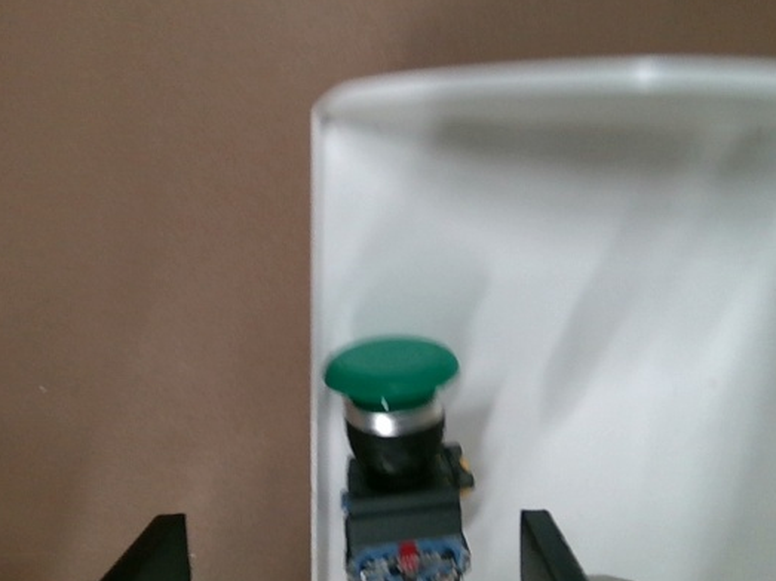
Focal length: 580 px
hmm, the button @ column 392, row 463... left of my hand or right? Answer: Easy: right.
